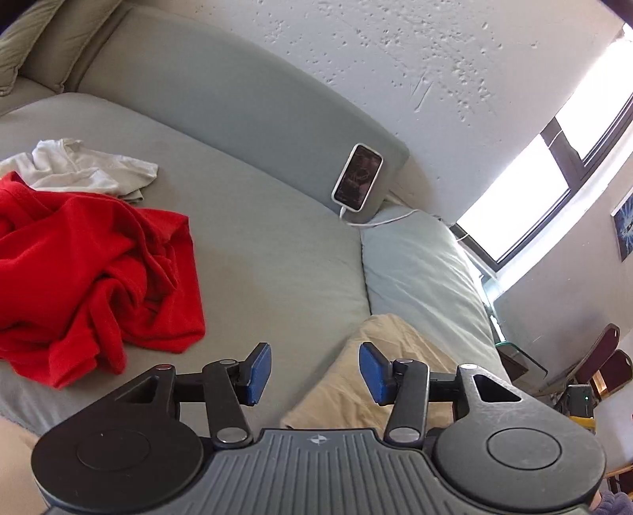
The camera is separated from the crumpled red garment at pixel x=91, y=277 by 14 centimetres.
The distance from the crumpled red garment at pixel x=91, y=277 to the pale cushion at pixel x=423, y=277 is 55 centimetres.
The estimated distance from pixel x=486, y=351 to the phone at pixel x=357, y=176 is 49 centimetres.
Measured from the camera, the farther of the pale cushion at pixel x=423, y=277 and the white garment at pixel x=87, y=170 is the pale cushion.
